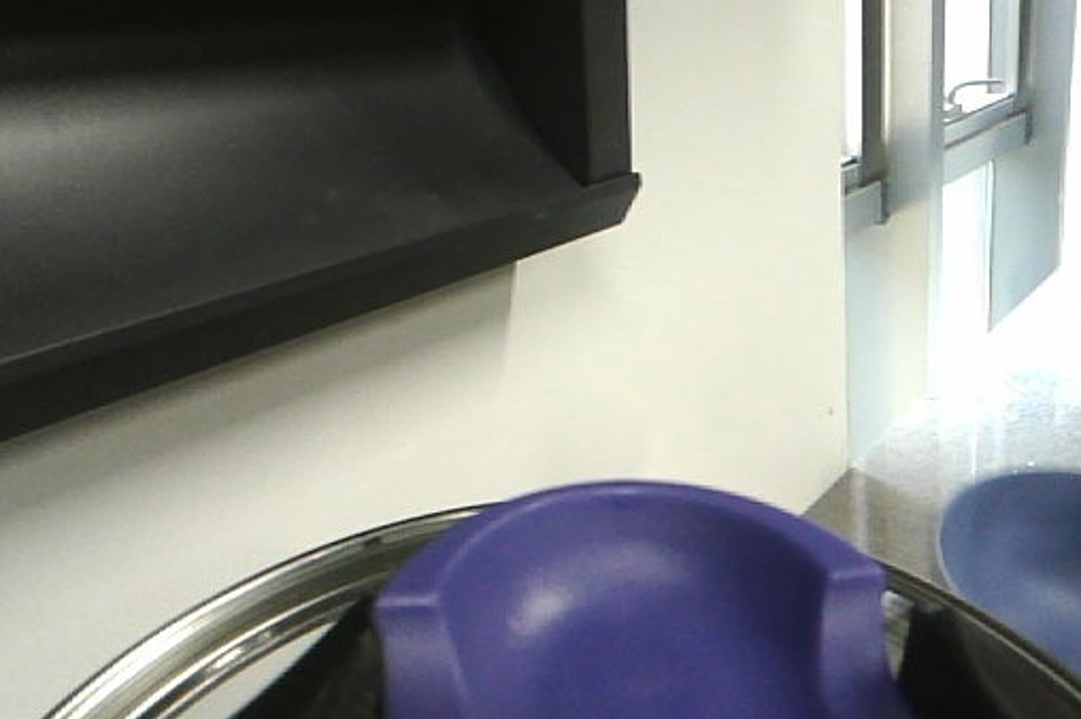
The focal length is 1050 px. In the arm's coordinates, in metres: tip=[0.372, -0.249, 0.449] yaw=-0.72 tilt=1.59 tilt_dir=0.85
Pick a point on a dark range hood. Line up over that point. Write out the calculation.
Dark range hood: pixel (281, 122)
Spot straight below the gripper: (659, 675)
Gap right in the picture: about -0.121 m
Gap up in the picture: about 0.269 m
Picture right, in the arm's axes = (cos(yaw), sin(yaw)) = (cos(-0.72), sin(-0.72)) = (0.752, -0.659)
Picture up, in the arm's axes = (-sin(yaw), cos(yaw)) = (0.659, 0.752)
Move = gap right * picture right + gap up * picture up = -0.121 * (0.752, -0.659) + 0.269 * (0.659, 0.752) = (0.086, 0.282) m
New position = tip + move = (0.372, -0.249) + (0.086, 0.282) = (0.458, 0.033) m
Length of the move = sqrt(0.086^2 + 0.282^2) = 0.295 m
Lined up already (within 0.02 m)? 0.295 >= 0.02, so no
